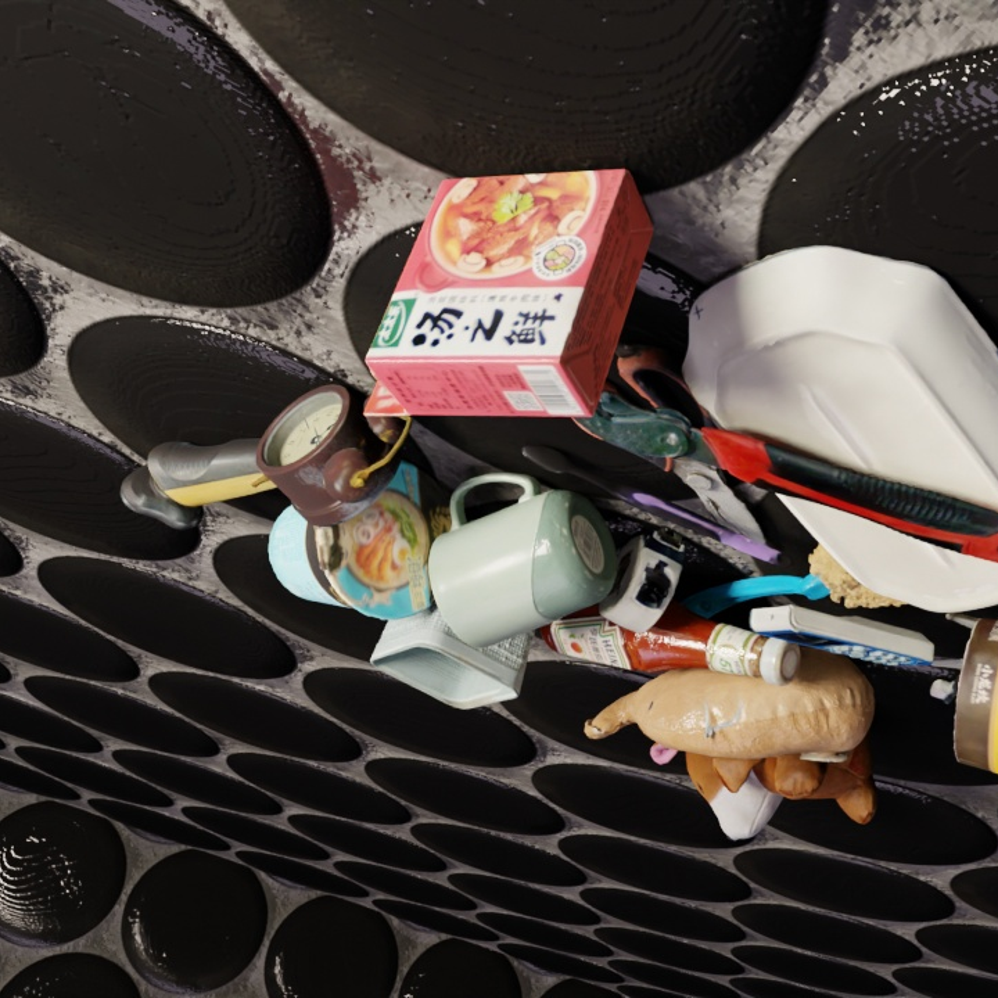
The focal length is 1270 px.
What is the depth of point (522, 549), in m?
0.822
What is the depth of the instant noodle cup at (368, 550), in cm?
91.5
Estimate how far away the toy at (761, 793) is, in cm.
109.8
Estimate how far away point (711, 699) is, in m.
0.915
